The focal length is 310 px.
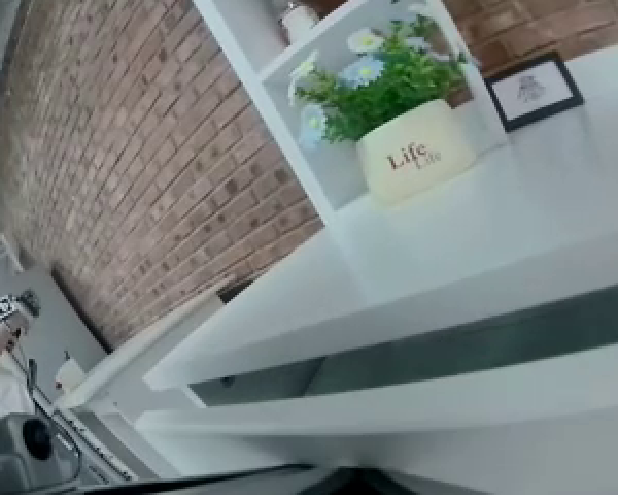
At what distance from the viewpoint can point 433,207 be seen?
0.204 meters

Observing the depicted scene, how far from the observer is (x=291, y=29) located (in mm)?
542

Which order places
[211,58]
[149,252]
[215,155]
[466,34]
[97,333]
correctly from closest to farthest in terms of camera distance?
[466,34], [211,58], [215,155], [149,252], [97,333]

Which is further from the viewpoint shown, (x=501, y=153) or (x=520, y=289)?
(x=501, y=153)

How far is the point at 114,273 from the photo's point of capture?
4.878 ft

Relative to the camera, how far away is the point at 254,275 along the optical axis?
105.8cm

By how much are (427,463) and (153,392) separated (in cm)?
83.2

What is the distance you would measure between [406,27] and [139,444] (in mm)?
1172

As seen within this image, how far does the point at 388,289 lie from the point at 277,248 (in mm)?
878

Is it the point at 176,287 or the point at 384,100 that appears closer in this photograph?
the point at 384,100

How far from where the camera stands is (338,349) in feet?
0.368

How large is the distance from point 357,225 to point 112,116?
120.1cm

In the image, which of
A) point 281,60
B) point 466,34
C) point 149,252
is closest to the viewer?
point 281,60

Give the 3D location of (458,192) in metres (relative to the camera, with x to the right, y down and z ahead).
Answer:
(0.106, -0.043, 0.209)

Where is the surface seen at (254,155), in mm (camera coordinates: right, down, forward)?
(-155, -259, 891)

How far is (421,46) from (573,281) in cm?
29.2

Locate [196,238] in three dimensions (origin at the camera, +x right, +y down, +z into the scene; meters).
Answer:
(-0.400, -0.039, 1.115)

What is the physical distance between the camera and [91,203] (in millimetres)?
1344

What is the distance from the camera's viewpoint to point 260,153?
0.879 m

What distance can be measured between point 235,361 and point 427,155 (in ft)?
0.823

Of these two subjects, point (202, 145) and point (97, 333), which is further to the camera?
point (97, 333)

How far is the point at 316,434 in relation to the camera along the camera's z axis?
0.317 ft

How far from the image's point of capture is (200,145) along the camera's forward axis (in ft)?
3.139
